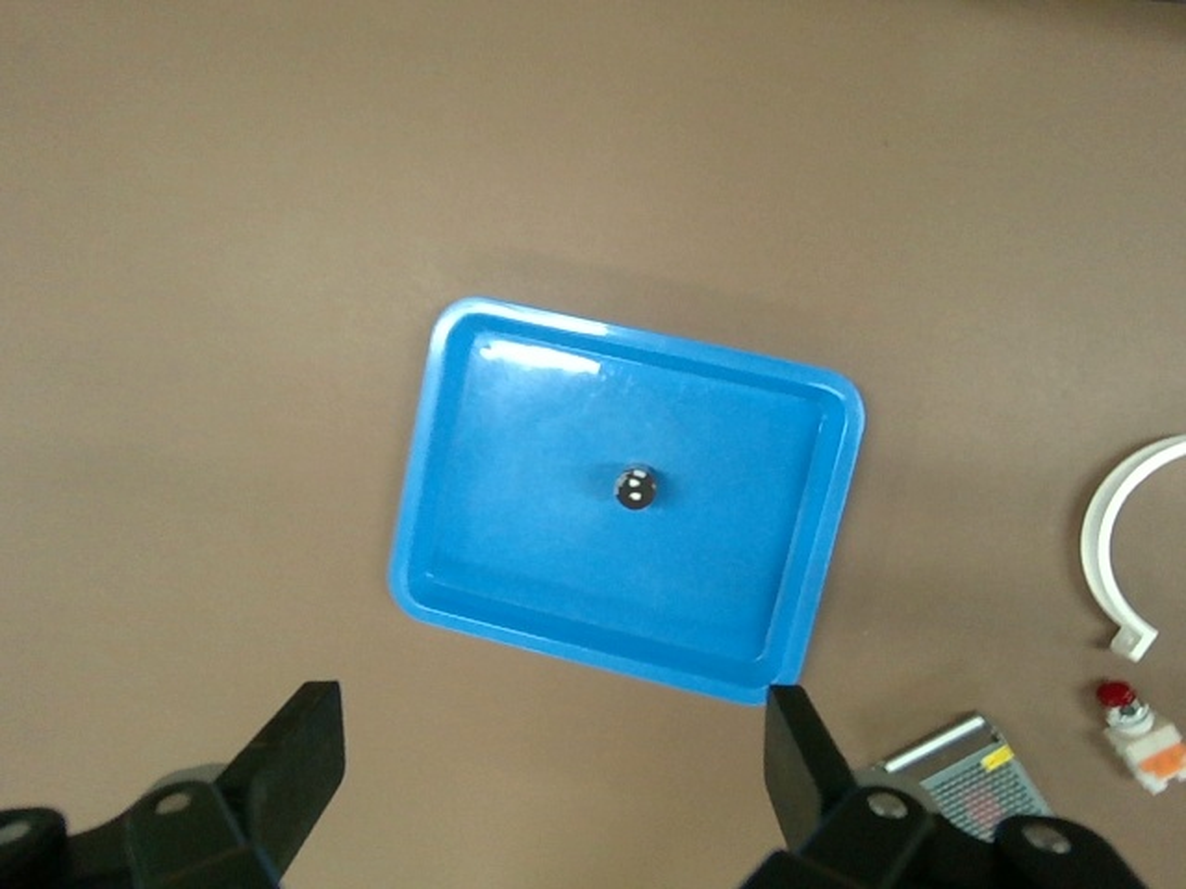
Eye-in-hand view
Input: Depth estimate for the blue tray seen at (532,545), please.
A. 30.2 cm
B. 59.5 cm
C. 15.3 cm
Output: B
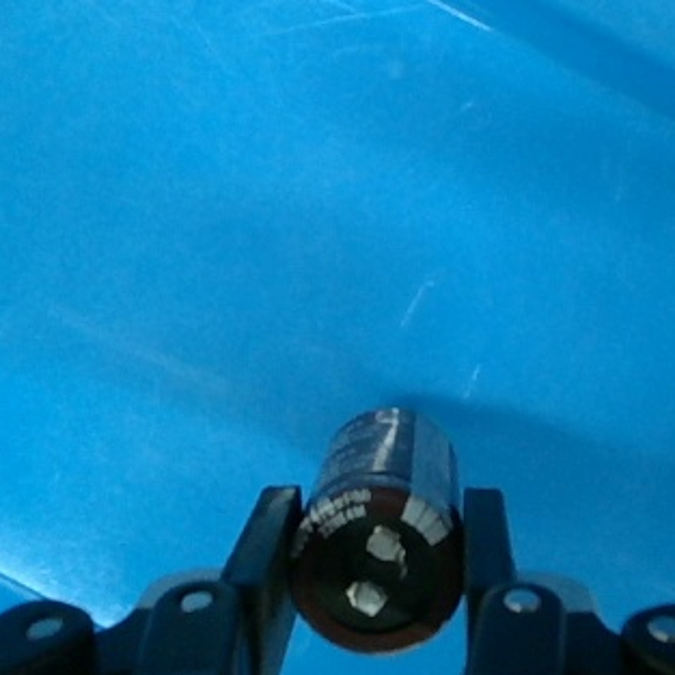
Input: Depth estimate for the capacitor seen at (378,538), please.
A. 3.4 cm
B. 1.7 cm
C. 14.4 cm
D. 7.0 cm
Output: C
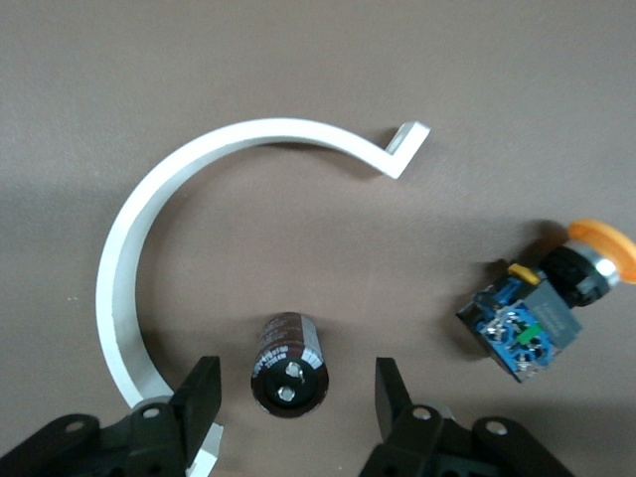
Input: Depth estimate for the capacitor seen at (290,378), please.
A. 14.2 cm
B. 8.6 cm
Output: A
